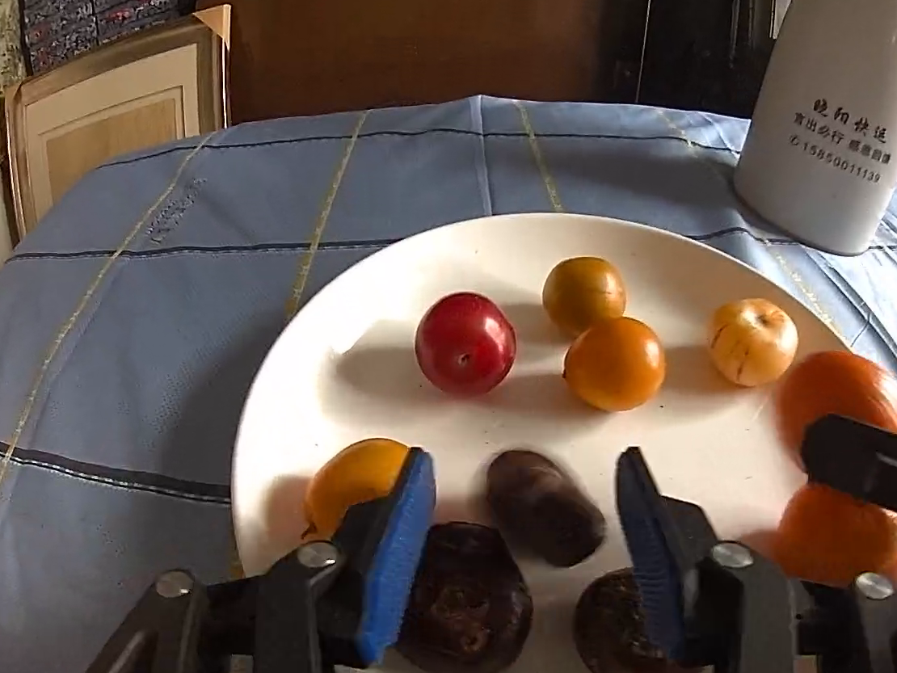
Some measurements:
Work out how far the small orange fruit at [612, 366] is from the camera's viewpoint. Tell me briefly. 17.9 centimeters or so.
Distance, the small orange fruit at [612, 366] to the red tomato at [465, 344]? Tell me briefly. Estimated: 5.4 centimeters.
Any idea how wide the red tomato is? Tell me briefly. Somewhere near 3.7 centimeters.
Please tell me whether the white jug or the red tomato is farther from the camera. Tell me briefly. It would be the white jug.
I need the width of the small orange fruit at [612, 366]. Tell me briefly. Best guess: 3.8 centimeters.
